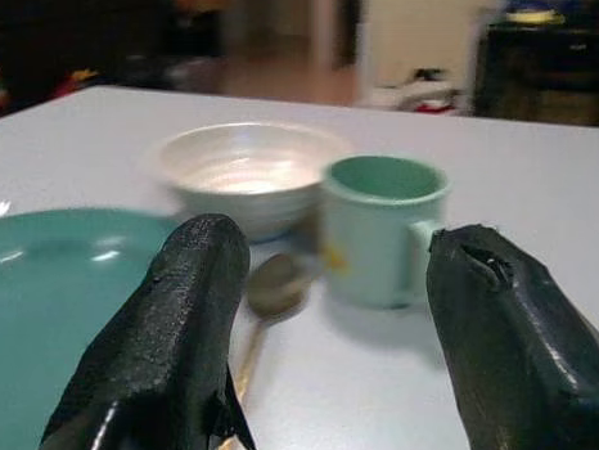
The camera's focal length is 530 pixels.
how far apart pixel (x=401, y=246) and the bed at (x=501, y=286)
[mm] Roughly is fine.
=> I don't see the bed anywhere in the frame.
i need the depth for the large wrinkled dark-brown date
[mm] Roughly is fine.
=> No large wrinkled dark-brown date in view, so I can't say.
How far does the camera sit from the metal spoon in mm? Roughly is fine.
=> Approx. 352 millimetres
